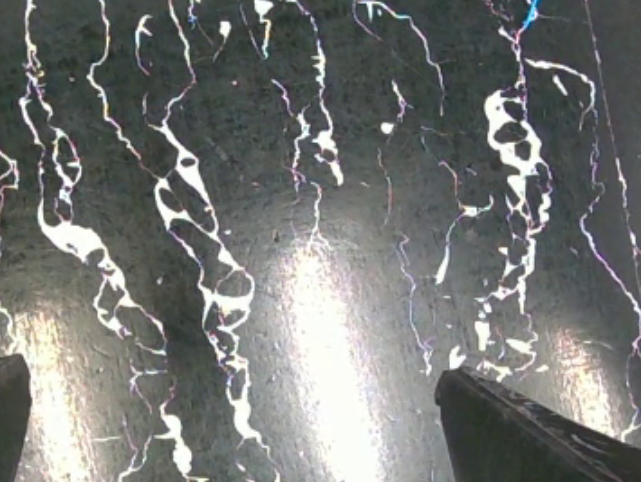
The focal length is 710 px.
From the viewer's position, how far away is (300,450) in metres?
0.333

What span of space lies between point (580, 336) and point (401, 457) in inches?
4.27

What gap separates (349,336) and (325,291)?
2.5 centimetres

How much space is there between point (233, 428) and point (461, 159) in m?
0.171

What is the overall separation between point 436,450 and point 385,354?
2.12 inches

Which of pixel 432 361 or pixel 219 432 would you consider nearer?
pixel 219 432

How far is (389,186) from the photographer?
348 millimetres

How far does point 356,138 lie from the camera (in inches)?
13.61

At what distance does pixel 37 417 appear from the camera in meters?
0.310

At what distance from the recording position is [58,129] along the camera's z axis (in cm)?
31.9

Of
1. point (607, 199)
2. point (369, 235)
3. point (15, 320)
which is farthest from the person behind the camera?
point (607, 199)

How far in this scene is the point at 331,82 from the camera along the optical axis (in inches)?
13.57

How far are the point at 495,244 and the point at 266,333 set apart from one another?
121 mm

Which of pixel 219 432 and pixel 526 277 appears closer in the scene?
pixel 219 432

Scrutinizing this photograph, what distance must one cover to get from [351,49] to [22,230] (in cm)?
17.7

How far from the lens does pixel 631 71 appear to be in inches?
14.75

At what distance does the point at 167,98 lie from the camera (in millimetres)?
329

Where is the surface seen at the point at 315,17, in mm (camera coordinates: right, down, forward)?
(-3, -106, 345)

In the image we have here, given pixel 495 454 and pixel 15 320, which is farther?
pixel 15 320

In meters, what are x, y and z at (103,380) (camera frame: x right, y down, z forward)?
(-0.101, 0.065, 0.317)

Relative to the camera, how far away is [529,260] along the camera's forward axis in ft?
1.179

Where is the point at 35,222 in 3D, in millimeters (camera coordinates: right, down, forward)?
(-132, -9, 314)

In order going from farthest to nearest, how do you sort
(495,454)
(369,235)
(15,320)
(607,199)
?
(607,199) → (369,235) → (15,320) → (495,454)
